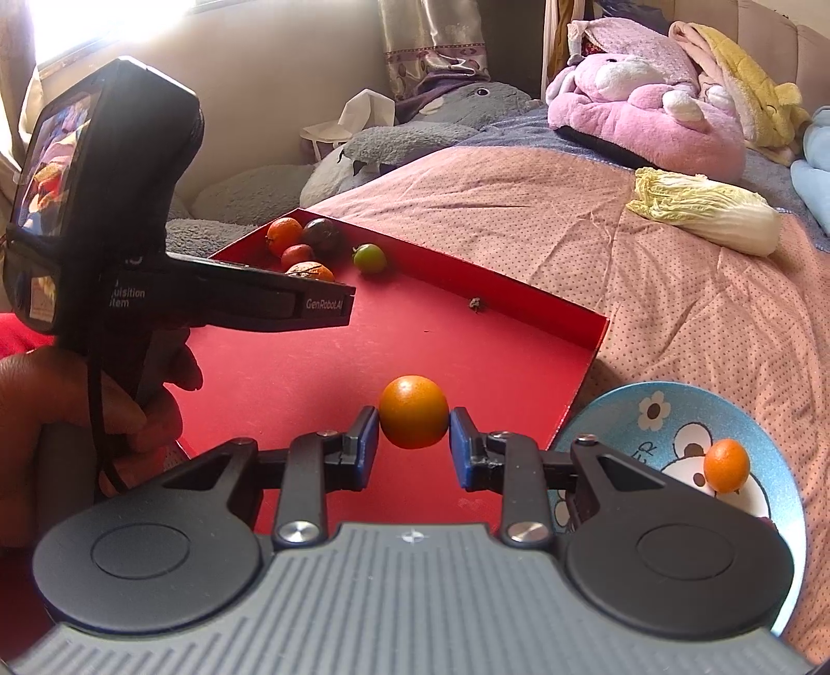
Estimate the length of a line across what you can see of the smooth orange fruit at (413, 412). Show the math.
True size ~ 2.7 cm
Endpoints: (410, 375), (417, 449)
Apparent size = sqrt((417 - 410)**2 + (449 - 375)**2) = 74 px
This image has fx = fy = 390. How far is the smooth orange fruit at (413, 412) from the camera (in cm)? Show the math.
Distance = focal length * true size / apparent size = 390 * 2.7 / 74 = 14.2 cm
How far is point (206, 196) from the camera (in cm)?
95.1
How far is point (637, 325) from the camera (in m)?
0.280
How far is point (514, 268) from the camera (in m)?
0.346
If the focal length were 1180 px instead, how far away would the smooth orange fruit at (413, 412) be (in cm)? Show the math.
Distance = focal length * true size / apparent size = 1180 * 2.7 / 74 = 43.1 cm
